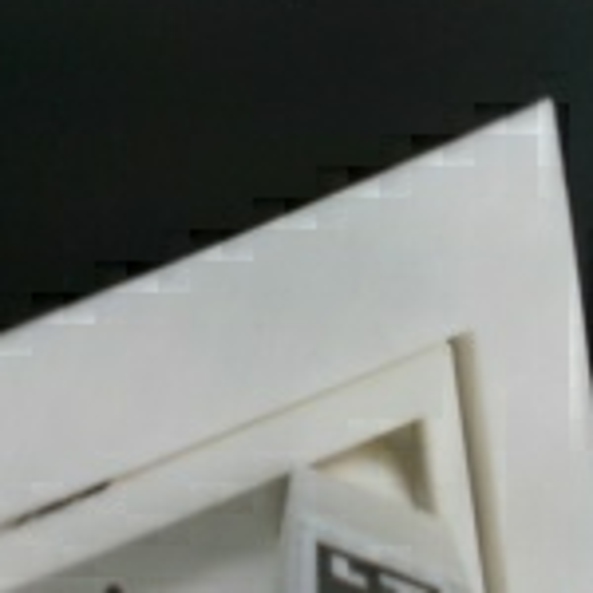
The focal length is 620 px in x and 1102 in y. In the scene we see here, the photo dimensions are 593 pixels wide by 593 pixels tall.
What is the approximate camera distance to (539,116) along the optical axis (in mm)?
113

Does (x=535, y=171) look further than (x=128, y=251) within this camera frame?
No

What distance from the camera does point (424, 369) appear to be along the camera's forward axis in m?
0.12

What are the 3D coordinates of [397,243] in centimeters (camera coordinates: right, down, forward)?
(1.9, -0.6, 11.4)

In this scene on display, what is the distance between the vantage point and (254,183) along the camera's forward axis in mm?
144

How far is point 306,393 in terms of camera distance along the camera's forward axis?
4.56 inches

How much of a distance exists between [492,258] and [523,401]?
1.6cm

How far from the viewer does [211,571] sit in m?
0.15

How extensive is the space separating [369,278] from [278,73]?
43 millimetres

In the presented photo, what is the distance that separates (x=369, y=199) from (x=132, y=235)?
0.06 m

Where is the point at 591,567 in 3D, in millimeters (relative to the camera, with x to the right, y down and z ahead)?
(55, 29, 115)

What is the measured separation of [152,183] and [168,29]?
2.0cm

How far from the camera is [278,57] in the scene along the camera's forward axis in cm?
14.3

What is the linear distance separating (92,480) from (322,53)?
0.232ft

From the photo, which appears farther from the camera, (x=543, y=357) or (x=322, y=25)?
(x=322, y=25)

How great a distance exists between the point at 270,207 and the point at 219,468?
40mm

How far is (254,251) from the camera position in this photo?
115 millimetres

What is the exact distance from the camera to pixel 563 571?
0.378ft

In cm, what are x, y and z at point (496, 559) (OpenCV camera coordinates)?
(3.8, 2.8, 11.6)

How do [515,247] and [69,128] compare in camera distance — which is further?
[69,128]

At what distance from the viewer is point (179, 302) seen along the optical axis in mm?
116
